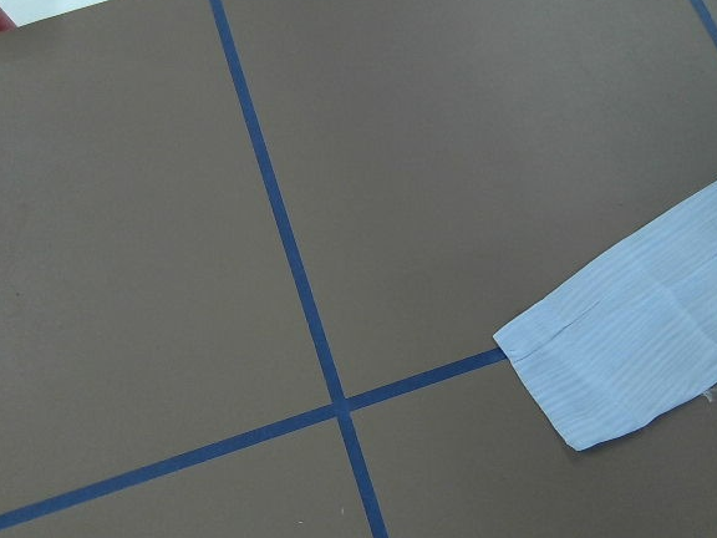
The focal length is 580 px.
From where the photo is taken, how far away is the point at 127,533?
1.298 ft

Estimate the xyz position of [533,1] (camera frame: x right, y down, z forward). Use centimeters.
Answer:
(15.1, -23.1, 50.2)

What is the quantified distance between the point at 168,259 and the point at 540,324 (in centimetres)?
28.5

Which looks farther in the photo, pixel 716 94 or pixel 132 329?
pixel 716 94

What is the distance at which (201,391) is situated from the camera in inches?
16.55

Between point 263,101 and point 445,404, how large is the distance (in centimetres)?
28.4

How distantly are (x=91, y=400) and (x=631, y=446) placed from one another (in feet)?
1.27

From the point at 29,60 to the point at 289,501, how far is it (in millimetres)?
424

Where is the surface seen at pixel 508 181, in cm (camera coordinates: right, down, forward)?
(11.9, -6.9, 45.7)

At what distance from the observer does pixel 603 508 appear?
0.39 metres

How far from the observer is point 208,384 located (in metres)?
0.42

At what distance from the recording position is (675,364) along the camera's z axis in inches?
16.21

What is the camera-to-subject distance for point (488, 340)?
0.42 metres

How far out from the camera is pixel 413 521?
391 mm

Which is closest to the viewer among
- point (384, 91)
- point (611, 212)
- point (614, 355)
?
point (614, 355)

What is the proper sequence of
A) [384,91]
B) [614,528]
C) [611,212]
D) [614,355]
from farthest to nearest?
[384,91] > [611,212] > [614,355] > [614,528]

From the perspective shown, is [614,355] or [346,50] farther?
[346,50]

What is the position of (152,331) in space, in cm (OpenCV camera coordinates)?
(-15.3, 4.7, 43.4)

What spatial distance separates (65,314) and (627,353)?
41.8cm

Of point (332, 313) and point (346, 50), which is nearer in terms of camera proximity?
point (332, 313)

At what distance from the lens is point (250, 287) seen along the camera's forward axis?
0.44 metres

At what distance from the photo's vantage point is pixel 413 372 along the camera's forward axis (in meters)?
0.42

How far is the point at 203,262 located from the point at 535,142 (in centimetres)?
27.9
